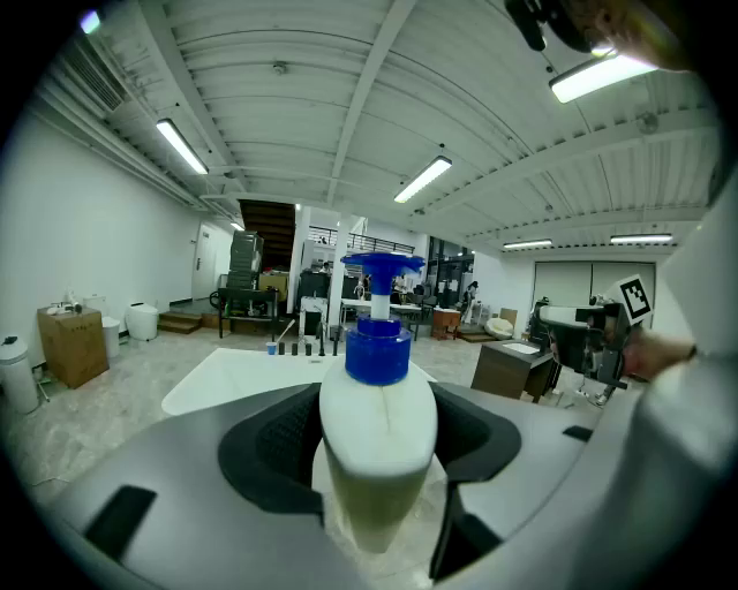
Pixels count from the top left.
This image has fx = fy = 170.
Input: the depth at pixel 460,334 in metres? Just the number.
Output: 4.62
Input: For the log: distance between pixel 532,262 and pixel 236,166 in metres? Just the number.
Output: 7.42
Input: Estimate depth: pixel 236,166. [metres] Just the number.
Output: 1.81
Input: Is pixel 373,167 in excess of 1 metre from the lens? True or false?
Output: True
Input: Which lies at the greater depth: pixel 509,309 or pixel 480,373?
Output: pixel 509,309
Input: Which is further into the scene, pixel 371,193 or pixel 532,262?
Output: pixel 532,262
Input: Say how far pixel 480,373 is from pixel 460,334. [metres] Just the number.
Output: 3.60
